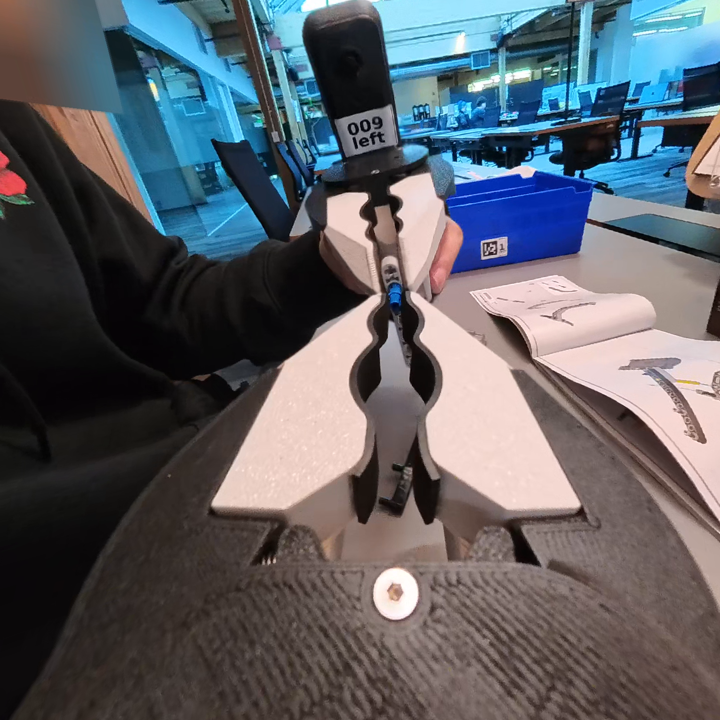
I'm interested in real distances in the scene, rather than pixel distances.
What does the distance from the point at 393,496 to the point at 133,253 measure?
323mm

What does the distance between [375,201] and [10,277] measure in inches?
8.50

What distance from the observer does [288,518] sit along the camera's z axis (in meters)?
0.067

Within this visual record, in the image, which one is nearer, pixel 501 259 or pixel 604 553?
pixel 604 553

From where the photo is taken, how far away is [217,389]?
40.9 cm

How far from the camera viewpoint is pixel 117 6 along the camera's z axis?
3.967 meters

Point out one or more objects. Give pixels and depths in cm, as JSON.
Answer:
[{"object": "black sleeve", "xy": [164, 308], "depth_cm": 39.1}, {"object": "open instruction booklet", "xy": [677, 406], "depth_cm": 22.1}]

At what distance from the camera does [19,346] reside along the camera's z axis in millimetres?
237

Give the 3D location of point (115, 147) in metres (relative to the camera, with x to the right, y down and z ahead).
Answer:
(-0.532, -0.472, 0.853)

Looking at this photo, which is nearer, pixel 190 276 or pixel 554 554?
pixel 554 554

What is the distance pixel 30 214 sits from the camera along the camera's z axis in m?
0.257

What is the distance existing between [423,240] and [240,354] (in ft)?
0.918

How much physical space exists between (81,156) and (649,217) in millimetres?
1072

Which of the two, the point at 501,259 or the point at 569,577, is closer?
the point at 569,577

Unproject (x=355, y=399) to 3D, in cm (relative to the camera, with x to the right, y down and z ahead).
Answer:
(-0.1, 0.8, 8.7)

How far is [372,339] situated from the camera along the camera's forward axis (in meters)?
0.105

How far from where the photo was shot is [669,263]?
458mm

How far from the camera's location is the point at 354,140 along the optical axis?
252 mm
